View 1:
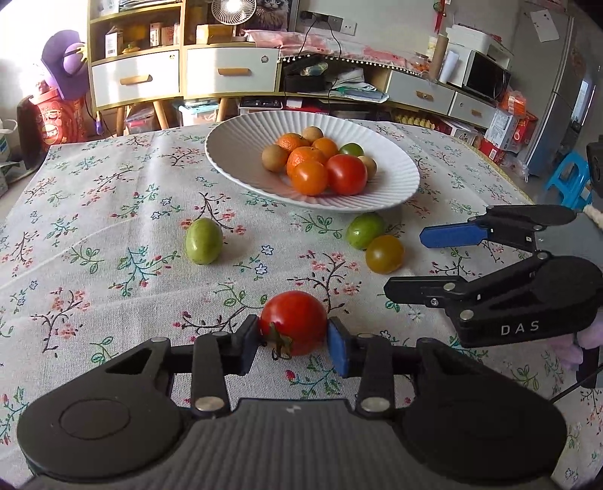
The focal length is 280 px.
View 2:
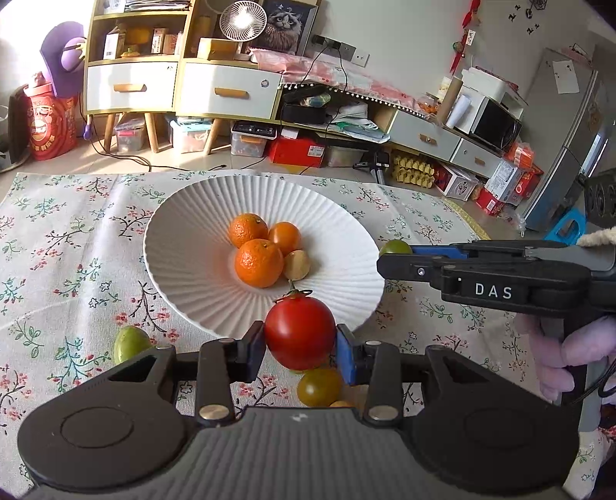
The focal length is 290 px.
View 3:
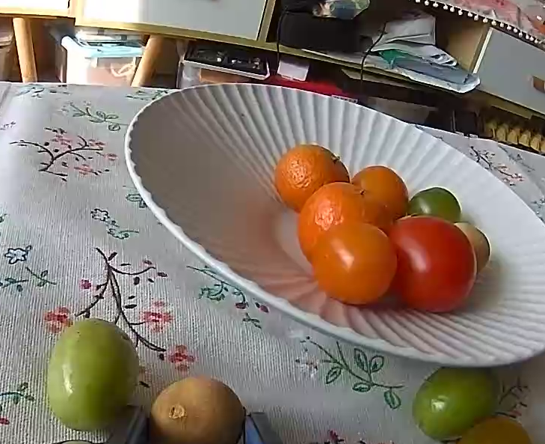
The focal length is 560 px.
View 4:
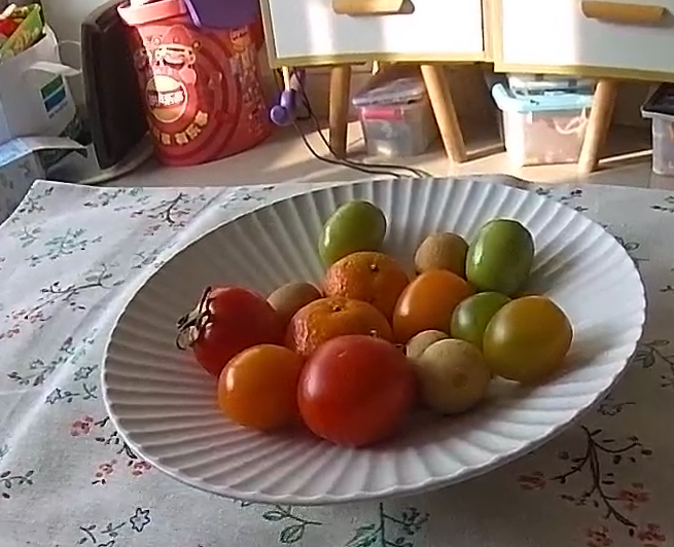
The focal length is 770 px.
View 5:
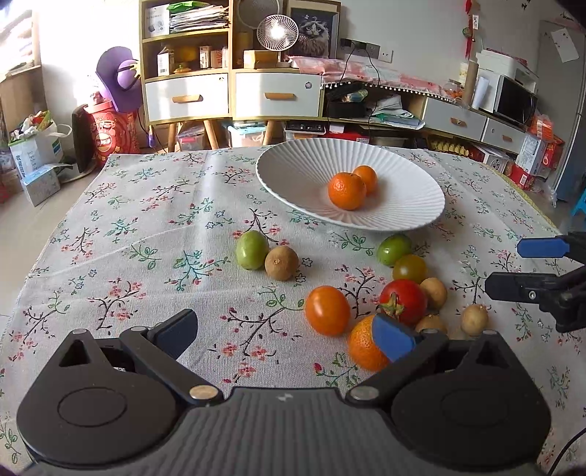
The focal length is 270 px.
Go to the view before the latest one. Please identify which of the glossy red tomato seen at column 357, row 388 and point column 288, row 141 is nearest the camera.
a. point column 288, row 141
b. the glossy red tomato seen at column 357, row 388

b

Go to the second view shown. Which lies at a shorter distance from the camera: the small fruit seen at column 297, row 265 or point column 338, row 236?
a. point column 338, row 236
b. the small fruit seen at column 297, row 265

b

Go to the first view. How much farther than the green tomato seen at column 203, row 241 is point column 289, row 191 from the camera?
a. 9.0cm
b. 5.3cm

b

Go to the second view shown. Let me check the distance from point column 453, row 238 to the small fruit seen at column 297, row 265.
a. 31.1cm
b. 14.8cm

a

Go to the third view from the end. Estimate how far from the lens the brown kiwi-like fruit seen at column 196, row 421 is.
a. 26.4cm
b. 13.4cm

b

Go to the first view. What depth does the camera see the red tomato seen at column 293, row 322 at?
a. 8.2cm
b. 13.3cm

b

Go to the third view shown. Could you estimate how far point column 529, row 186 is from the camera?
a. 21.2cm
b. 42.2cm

b

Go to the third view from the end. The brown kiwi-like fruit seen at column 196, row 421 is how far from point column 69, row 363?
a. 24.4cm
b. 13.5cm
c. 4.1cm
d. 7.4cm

c

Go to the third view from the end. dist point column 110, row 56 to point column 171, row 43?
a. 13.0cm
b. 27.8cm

a

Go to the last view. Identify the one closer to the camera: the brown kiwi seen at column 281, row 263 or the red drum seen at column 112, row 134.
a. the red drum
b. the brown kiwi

b

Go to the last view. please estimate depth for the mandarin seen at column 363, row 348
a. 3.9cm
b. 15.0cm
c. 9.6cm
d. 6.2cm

b

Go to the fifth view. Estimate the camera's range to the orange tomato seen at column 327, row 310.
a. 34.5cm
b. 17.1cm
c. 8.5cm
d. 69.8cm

b

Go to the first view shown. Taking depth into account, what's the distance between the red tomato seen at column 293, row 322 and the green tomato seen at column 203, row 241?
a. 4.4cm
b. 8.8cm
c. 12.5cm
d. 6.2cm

b

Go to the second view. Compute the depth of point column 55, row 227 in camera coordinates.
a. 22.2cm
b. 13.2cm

a

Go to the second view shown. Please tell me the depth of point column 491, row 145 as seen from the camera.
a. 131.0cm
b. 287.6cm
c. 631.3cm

a

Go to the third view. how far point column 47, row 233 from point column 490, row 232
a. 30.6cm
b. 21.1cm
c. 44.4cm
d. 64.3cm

b

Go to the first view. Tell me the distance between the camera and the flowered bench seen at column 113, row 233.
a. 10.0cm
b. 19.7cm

b

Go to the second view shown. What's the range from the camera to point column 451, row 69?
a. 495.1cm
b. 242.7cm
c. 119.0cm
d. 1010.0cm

c

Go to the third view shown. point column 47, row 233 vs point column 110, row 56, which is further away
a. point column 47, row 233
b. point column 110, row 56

b

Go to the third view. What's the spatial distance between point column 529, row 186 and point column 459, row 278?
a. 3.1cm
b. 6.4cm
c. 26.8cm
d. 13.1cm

c

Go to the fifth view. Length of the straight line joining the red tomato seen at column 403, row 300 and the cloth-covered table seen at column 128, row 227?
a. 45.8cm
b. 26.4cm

b

